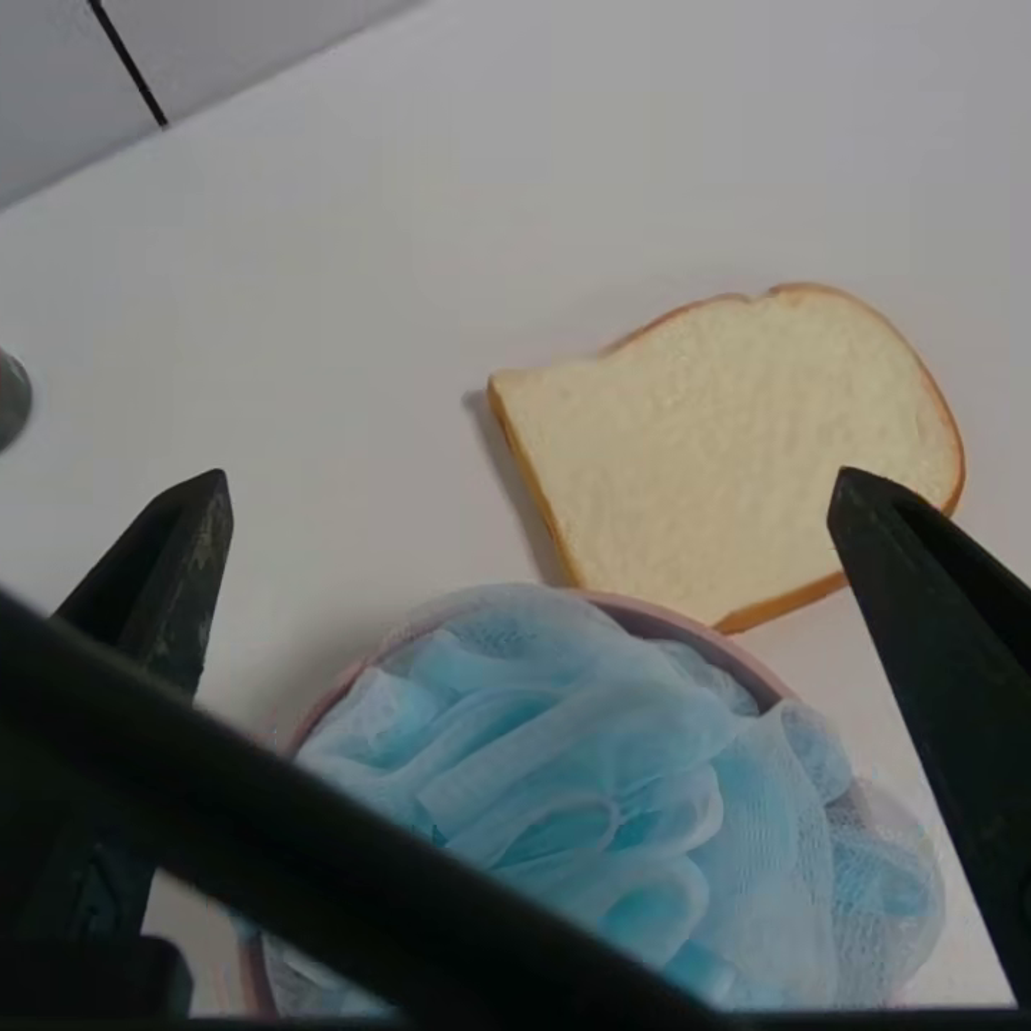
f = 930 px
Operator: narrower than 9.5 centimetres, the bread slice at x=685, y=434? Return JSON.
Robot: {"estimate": false}
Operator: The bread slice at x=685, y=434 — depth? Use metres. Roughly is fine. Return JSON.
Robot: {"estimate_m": 0.30}
